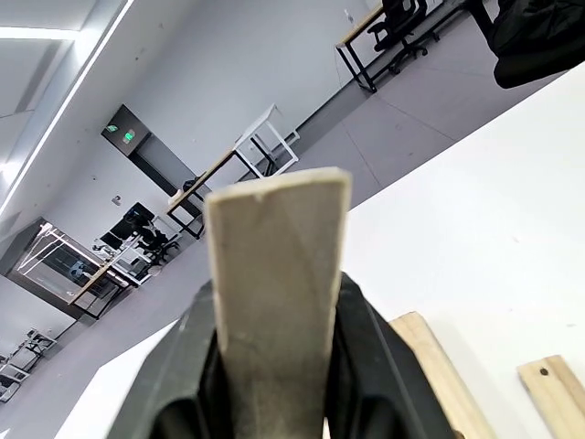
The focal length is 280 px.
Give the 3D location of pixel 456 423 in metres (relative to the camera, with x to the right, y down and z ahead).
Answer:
(0.118, 0.128, 0.194)

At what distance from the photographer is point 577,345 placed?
0.187 m

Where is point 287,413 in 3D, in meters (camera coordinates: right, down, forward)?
(0.000, 0.039, 0.064)

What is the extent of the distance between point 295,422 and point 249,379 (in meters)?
0.016

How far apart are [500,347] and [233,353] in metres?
0.248

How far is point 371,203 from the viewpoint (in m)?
0.489

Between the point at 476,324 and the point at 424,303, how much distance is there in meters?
0.053

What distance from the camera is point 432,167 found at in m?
0.439

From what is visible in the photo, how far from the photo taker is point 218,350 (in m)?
0.060

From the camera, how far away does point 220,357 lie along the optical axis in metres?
0.060

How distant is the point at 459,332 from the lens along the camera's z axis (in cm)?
24.7

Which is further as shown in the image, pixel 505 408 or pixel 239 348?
pixel 505 408

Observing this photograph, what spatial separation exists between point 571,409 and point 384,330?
0.667 ft

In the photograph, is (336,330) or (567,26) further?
(567,26)

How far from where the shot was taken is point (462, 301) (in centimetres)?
26.4

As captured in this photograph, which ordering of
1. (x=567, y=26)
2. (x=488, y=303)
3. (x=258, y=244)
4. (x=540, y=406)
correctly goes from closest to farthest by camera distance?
(x=258, y=244)
(x=540, y=406)
(x=488, y=303)
(x=567, y=26)

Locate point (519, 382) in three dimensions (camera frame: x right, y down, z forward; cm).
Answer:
(16.7, 10.2, 19.9)

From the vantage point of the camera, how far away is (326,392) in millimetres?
62

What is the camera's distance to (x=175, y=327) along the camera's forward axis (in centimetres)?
6.6

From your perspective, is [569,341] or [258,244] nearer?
[258,244]

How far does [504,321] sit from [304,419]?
0.242 metres

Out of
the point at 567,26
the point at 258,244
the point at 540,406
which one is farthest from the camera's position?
the point at 567,26

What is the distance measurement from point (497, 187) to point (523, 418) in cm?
25.0
